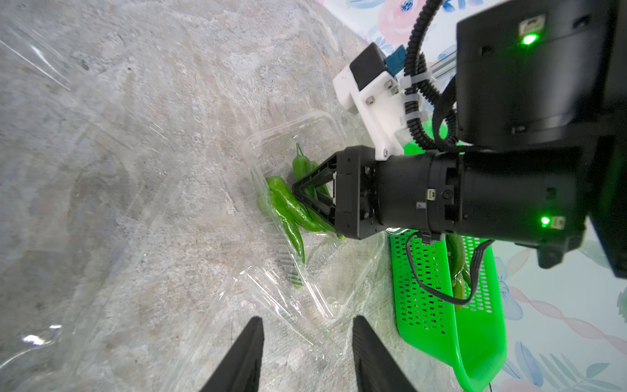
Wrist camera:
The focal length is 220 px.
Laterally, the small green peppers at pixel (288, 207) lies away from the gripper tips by 2 centimetres left.
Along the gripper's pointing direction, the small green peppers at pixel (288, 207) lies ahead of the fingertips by 14 centimetres.
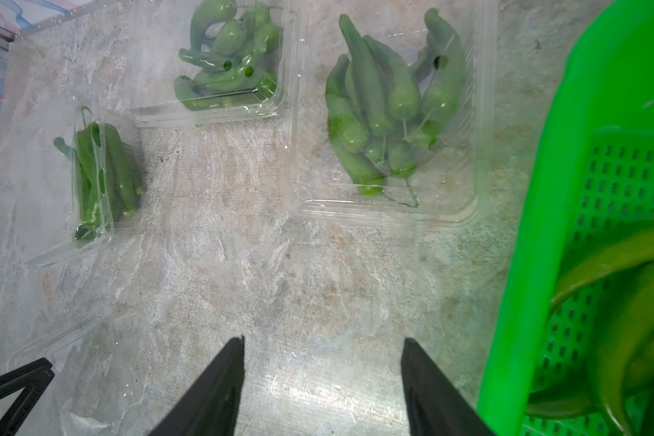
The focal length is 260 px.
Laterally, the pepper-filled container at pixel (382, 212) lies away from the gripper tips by 5 centimetres right.
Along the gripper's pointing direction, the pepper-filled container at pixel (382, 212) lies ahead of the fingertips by 14 centimetres.
